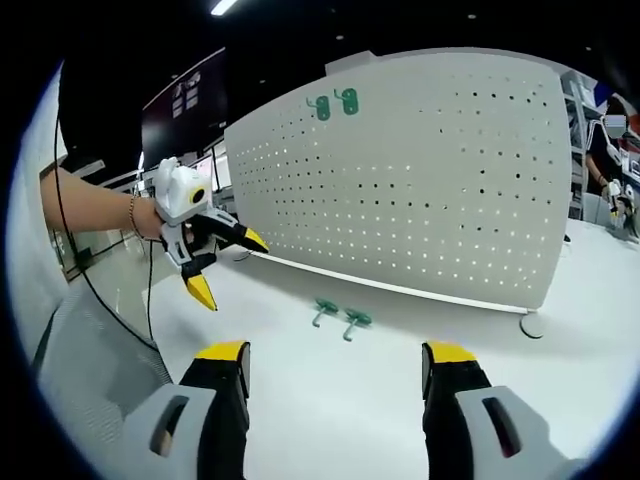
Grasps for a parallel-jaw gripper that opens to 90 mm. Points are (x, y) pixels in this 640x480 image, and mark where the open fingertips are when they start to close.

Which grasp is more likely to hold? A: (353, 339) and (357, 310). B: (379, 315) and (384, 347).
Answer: A

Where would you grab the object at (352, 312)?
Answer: [[360, 331], [371, 312]]

